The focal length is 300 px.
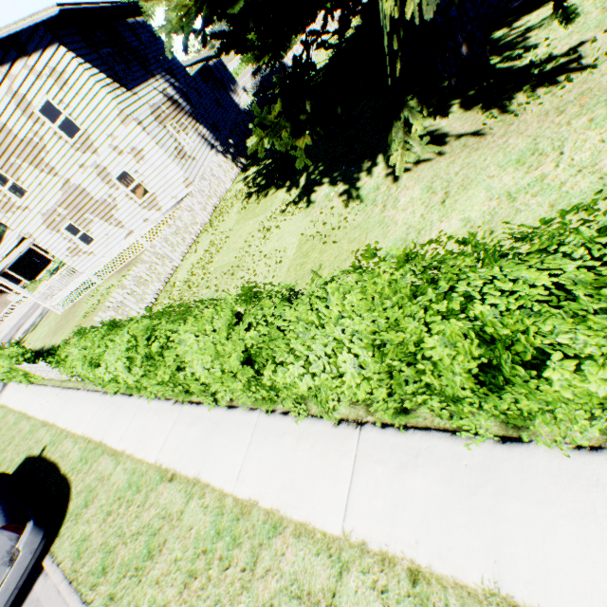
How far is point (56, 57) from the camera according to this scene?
38.1 feet

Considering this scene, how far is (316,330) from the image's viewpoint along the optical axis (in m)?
2.53

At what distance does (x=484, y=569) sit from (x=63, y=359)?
27.1 ft

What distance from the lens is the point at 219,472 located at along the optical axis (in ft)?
14.9

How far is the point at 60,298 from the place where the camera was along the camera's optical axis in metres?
20.8

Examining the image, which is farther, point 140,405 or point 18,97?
point 18,97

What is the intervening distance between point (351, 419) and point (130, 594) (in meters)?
3.93

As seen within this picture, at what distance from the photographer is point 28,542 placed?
547 centimetres

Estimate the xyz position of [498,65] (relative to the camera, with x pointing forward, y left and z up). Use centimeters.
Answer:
(699, -449, 547)

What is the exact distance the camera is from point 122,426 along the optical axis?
23.0 ft

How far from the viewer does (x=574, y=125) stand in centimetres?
465

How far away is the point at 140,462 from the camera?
5.79 m

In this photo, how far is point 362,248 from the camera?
5.91 meters

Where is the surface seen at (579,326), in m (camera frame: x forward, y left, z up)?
(1.60, -1.46, -0.12)

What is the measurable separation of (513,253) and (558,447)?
155 cm

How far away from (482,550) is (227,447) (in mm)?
3505

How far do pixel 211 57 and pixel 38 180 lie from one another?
14.8m

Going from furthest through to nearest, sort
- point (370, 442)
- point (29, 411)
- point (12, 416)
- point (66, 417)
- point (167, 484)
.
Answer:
1. point (12, 416)
2. point (29, 411)
3. point (66, 417)
4. point (167, 484)
5. point (370, 442)

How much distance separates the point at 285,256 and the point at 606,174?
5680mm

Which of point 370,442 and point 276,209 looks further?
point 276,209

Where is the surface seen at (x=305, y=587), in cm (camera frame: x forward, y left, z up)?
(302, -2, -283)

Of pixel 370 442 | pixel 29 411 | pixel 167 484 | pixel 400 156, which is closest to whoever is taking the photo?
pixel 370 442

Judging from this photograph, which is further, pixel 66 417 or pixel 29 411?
pixel 29 411
